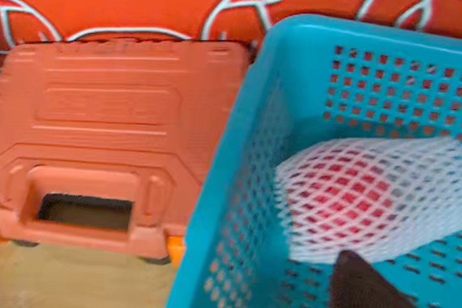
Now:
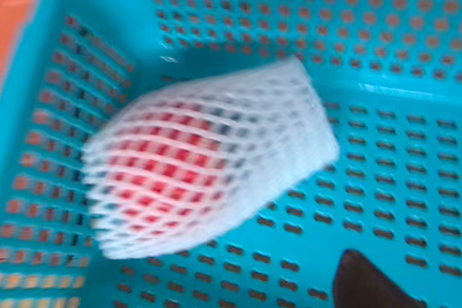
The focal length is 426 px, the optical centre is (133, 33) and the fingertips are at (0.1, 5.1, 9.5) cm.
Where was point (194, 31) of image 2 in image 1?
[354, 110]
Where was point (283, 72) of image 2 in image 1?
[442, 142]
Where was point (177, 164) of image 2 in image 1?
[354, 194]
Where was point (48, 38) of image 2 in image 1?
[268, 81]
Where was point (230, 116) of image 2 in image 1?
[396, 169]
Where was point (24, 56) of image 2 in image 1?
[254, 89]
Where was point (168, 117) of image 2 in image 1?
[345, 159]
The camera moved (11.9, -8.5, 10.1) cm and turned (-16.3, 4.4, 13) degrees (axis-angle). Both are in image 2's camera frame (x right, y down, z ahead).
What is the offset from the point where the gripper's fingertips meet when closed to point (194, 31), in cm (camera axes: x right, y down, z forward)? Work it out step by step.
In image 1: (354, 110)
Lens distortion: small
With the camera's turn undone = (354, 110) rotated by (16.3, -4.4, -13) degrees = (313, -58)
Shift in x = 313 - 194 = 119 px
Pixels from centre = 313 - 133 = 180 px
Depth = (focal length * move right - pixels from centre * move ahead) / shift = (426 * 11.9 - 180 * 10.1) / 119 = (5069.4 - 1818) / 119 = 3251.4 / 119 = 27.3 cm
Right of the camera = (x - centre x) * depth / focal length = (194 - 133) * 27.3 / 426 = 3.9 cm
Down from the camera = (y - centre y) * depth / focal length = (31 - 33) * 27.3 / 426 = -0.1 cm
Offset = (right, down, depth) - fingertips = (3.9, -0.1, 27.3) - (0.1, 5.1, 9.5) = (3.8, -5.2, 17.8) cm
Between the fingers? no
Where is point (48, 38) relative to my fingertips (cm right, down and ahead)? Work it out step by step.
In image 1: (268, 81)
Lens distortion: small
With the camera's turn undone = (268, 81) rotated by (16.3, -4.4, -13) degrees = (228, -68)
Shift in x = 228 - 48 = 180 px
Pixels from centre = 228 - 133 = 95 px
Depth = (focal length * move right - pixels from centre * move ahead) / shift = (426 * 11.9 - 95 * 10.1) / 180 = (5069.4 - 959.5) / 180 = 4109.9 / 180 = 22.8 cm
Right of the camera = (x - centre x) * depth / focal length = (48 - 133) * 22.8 / 426 = -4.5 cm
Down from the camera = (y - centre y) * depth / focal length = (38 - 33) * 22.8 / 426 = 0.3 cm
Offset = (right, down, depth) - fingertips = (-4.5, 0.3, 22.8) - (0.1, 5.1, 9.5) = (-4.6, -4.8, 13.3) cm
Between the fingers? no
